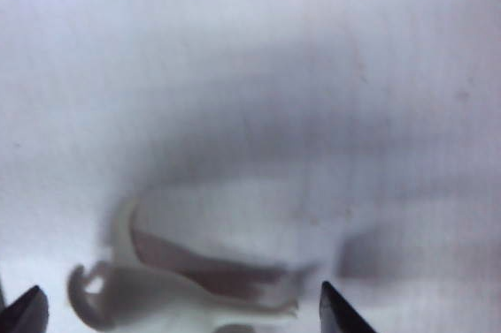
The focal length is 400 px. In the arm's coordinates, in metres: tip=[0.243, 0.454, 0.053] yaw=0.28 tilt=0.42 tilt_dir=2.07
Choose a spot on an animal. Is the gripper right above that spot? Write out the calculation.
Animal: pixel (165, 297)
Where the gripper would land: (197, 257)
Gap right in the picture ≈ -0.007 m
Gap up in the picture ≈ -0.007 m
Picture right, in the arm's axes = (cos(yaw), sin(yaw)) = (cos(0.28), sin(0.28)) = (0.961, 0.276)
Picture up, in the arm's axes = (-sin(yaw), cos(yaw)) = (-0.276, 0.961)
Move = gap right × picture right + gap up × picture up = -0.007 × (0.961, 0.276) + (-0.007) × (-0.276, 0.961) = (-0.005, -0.009) m
Goal = tip + move = (0.243, 0.454) + (-0.005, -0.009) = (0.238, 0.445) m
Length of the move = √((-0.005)² + (-0.009)²) = 0.010 m
Lined up (within 0.02 m)? 0.010 < 0.02, so yes
